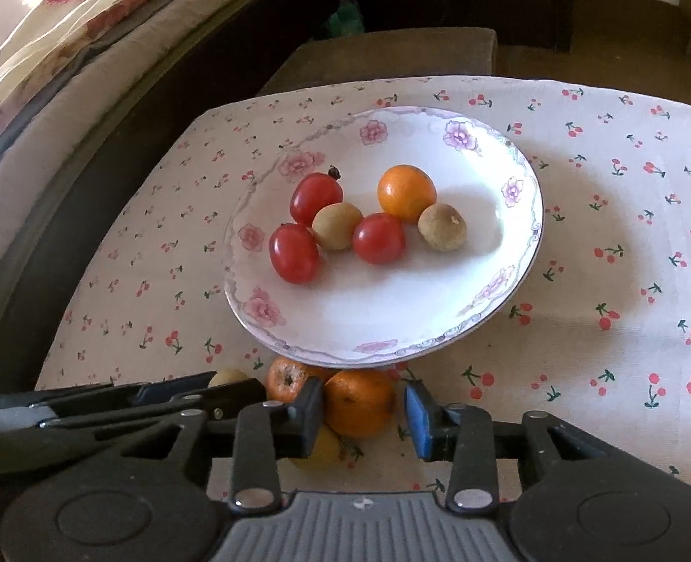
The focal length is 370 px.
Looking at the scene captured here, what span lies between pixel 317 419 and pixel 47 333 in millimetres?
353

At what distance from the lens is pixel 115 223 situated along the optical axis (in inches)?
13.53

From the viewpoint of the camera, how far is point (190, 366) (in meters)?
0.222

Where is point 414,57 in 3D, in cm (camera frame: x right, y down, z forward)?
(7.2, -24.8, 35.2)

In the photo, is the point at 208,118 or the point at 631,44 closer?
the point at 208,118

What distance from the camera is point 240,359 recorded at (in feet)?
0.703

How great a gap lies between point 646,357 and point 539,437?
12.4 centimetres

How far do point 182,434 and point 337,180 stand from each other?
0.204 m

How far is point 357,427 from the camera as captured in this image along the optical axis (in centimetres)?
12.9

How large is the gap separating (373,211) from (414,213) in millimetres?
37

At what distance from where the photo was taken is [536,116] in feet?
0.785

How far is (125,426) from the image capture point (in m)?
0.098

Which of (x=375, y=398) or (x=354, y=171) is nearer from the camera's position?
(x=375, y=398)

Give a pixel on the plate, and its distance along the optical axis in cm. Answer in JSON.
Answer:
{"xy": [459, 288], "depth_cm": 18.3}

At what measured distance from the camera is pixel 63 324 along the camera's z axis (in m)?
0.291

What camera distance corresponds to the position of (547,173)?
0.694 feet

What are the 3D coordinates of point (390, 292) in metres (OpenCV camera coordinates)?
(0.024, 0.006, 0.198)

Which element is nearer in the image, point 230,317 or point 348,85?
point 230,317
